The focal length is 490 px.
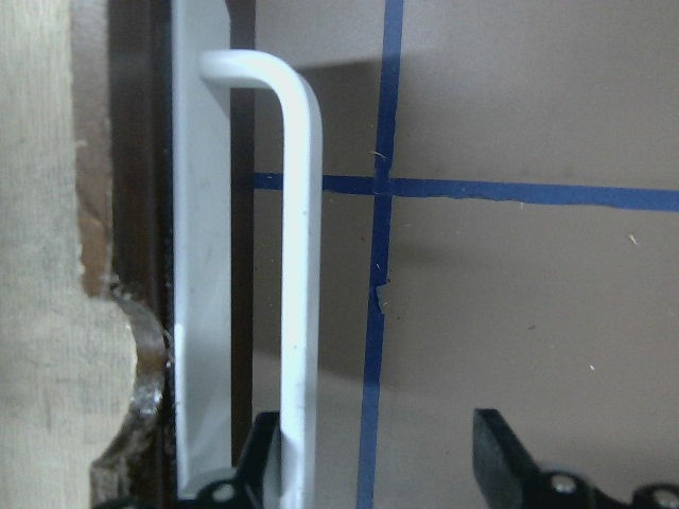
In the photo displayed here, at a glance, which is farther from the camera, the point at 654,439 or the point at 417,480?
the point at 417,480

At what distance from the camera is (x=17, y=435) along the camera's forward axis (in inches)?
7.94

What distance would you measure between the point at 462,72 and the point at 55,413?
0.788 feet

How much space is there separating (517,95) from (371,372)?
0.16m

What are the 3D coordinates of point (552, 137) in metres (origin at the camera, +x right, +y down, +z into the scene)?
(0.102, -0.058, 0.237)

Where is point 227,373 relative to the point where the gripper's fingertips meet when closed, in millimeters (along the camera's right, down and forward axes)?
(-50, -19, 3)

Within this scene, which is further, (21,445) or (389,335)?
(389,335)

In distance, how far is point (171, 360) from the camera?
0.464ft

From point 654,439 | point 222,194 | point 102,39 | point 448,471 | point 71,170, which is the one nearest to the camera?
point 102,39

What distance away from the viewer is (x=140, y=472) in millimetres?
134

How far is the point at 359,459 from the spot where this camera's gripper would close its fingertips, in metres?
0.14

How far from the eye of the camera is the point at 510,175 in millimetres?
245

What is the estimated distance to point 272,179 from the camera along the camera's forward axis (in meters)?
0.29

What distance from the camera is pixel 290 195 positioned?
144 mm

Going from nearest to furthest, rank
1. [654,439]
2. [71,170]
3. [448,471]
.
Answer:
[71,170], [654,439], [448,471]

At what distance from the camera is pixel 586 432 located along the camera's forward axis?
24.4 cm

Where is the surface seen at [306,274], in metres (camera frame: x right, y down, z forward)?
(-0.010, 0.005, 0.147)

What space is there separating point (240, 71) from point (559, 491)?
0.13m

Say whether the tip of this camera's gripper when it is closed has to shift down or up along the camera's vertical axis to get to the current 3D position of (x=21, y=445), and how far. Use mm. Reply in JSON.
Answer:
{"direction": "down", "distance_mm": 20}

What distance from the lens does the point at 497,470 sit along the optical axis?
0.13 m

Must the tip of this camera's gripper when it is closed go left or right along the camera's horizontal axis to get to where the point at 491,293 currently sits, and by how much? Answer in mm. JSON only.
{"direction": "right", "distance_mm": 65}

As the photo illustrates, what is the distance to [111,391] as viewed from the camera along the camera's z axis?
189mm

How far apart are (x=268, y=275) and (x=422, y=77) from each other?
140mm

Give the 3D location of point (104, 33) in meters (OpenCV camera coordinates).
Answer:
(-0.058, -0.055, 0.120)

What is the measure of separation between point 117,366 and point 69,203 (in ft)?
0.21

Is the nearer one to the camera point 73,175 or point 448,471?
point 73,175

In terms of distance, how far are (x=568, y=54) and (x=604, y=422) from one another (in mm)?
179
